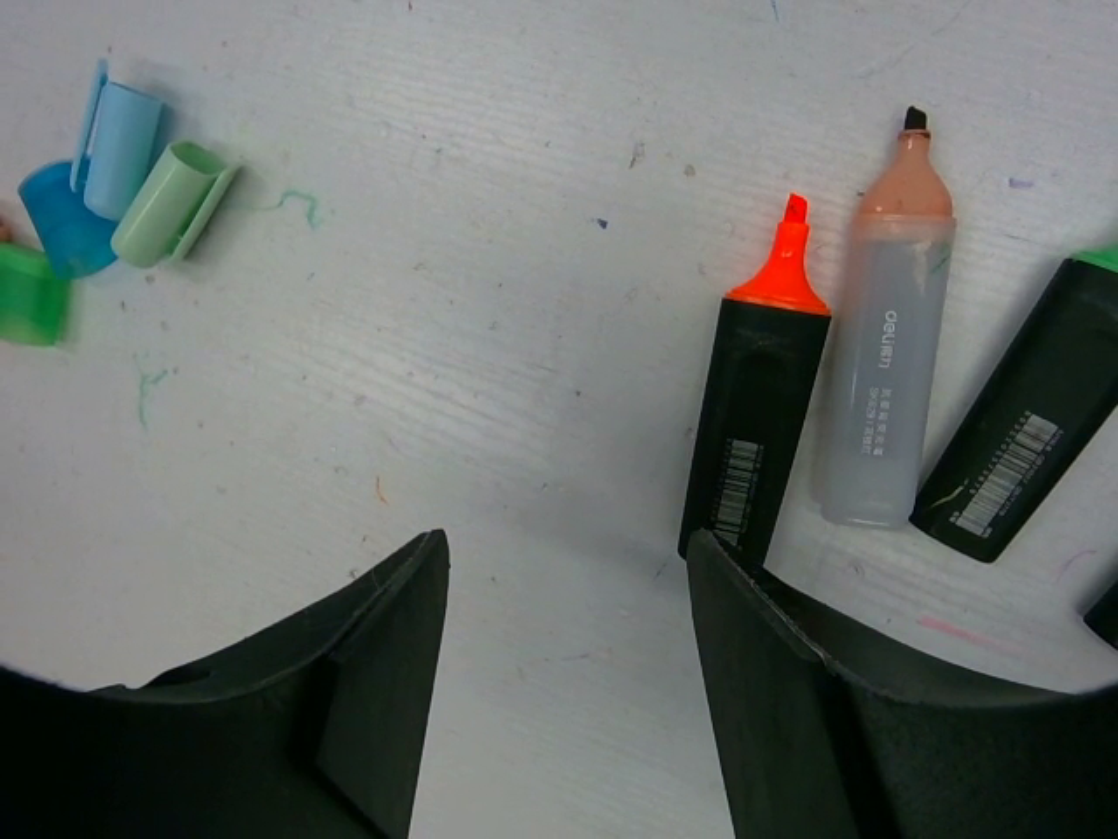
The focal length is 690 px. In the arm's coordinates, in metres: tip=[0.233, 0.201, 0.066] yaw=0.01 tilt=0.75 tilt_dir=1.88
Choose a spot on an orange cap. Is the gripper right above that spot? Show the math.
Orange cap: pixel (781, 287)
Spot straight below the gripper: (617, 461)
Gap right in the picture ≈ 0.043 m
Gap up in the picture ≈ 0.049 m
Picture right, in the arm's axes = (cos(yaw), sin(yaw)) = (cos(0.01), sin(0.01)) = (1.000, 0.010)
Picture up, in the arm's axes = (-sin(yaw), cos(yaw)) = (-0.010, 1.000)
Move = gap right × picture right + gap up × picture up = 0.043 × (1.000, 0.010) + 0.049 × (-0.010, 1.000) = (0.043, 0.049) m
Target = tip + move = (0.233, 0.201) + (0.043, 0.049) = (0.276, 0.250) m
Distance to move = √(0.043² + 0.049²) = 0.065 m
Lined up (within 0.02 m)? 0.065 ≥ 0.02, so no
